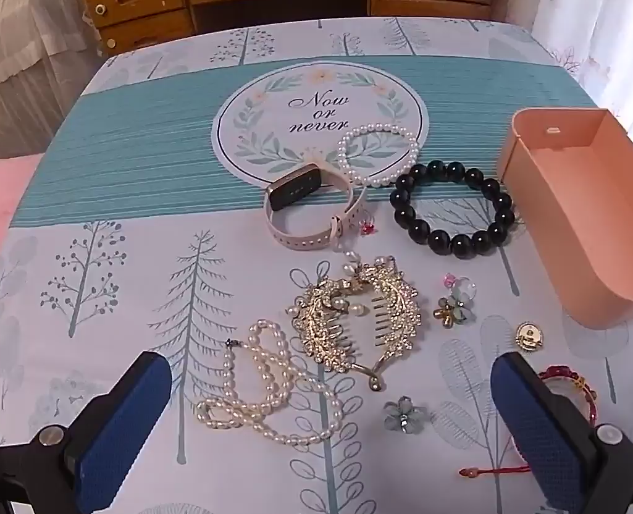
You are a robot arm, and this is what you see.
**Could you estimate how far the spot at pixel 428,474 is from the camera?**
176mm

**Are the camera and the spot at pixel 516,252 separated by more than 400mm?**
no

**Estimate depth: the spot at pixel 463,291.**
233mm

